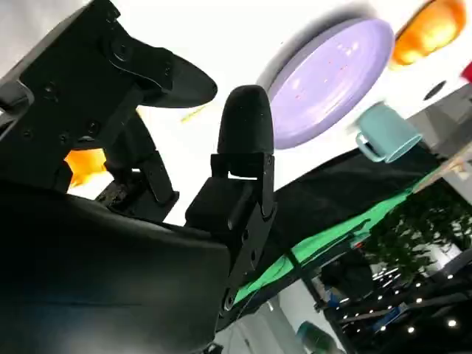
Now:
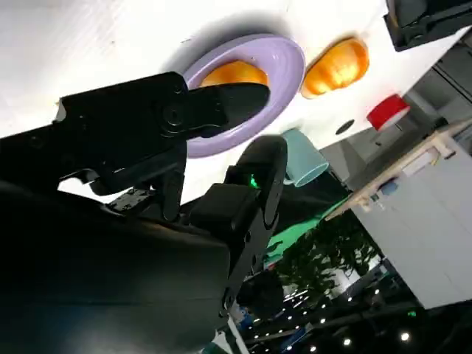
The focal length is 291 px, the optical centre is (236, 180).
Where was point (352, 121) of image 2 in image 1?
[444, 82]
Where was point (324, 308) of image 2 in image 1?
[419, 287]
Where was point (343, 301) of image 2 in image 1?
[441, 279]
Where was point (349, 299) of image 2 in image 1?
[450, 276]
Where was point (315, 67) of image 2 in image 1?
[403, 36]
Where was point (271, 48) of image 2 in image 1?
[358, 31]
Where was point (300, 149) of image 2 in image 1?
[387, 123]
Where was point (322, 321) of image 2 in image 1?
[418, 300]
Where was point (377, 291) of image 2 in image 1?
out of view
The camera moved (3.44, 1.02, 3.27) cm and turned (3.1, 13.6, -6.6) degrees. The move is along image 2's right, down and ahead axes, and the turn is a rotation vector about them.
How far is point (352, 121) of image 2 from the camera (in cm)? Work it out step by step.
Match in image 1: (444, 82)
Lens distortion: small
Without the rotation = (444, 82) rotated by (-3.1, -13.6, 6.6) degrees = (359, 128)
Shift in x = 359 - 352 = 7 px, too small to triangulate
Estimated depth ≈ 73.2 cm
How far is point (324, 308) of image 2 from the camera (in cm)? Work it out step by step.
Match in image 1: (419, 287)
Lens distortion: small
Without the rotation = (419, 287) rotated by (-3.1, -13.6, 6.6) degrees = (324, 308)
Shift in x = 324 - 324 = 0 px, too small to triangulate
Estimated depth ≈ 492.7 cm
